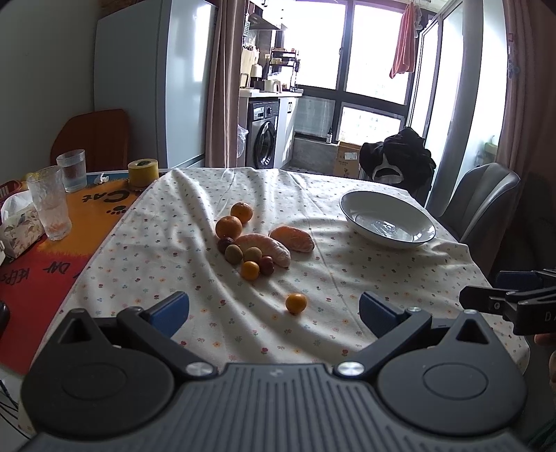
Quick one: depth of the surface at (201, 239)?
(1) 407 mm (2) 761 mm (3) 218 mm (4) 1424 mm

(1) 407 mm

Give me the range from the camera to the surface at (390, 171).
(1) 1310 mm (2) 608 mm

(1) 1310 mm

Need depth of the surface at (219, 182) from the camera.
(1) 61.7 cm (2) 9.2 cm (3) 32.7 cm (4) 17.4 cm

(1) 61.7 cm

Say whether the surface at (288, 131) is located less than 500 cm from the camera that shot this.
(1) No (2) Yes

(2) Yes

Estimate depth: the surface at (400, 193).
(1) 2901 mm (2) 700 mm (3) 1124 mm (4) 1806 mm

(2) 700 mm

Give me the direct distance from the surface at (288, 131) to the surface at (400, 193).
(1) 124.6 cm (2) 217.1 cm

(2) 217.1 cm

